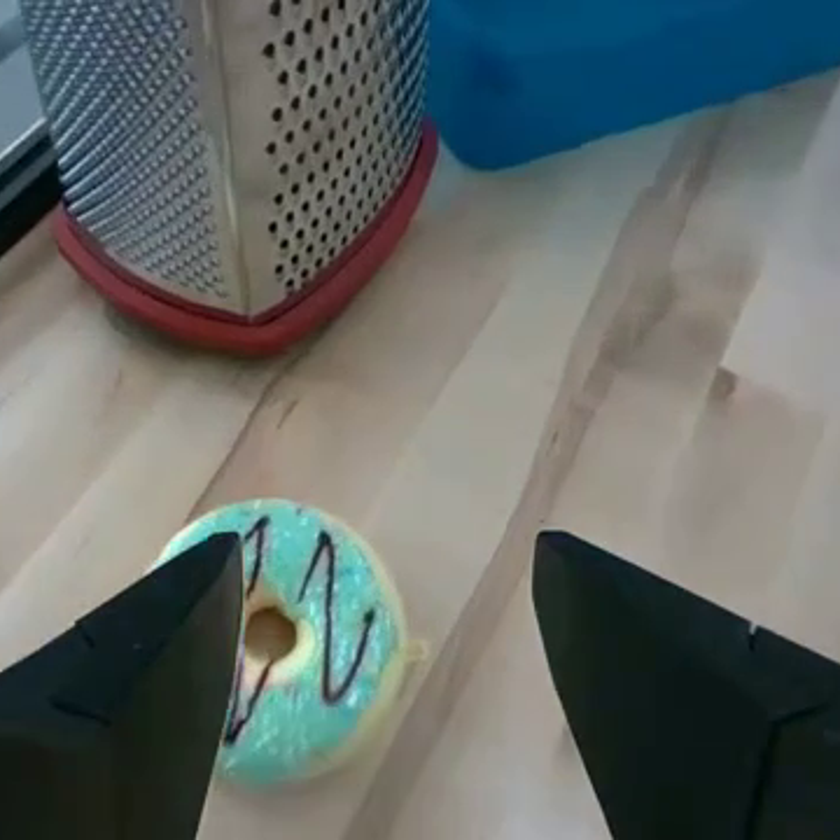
Compared with the jaws, the green-iced donut located at 290,635 is off to the left.
To be level with the green-iced donut located at 290,635, the gripper must still advance 9.0 centimetres.
The gripper, to aim squarely at the green-iced donut located at 290,635, must move in the image down.
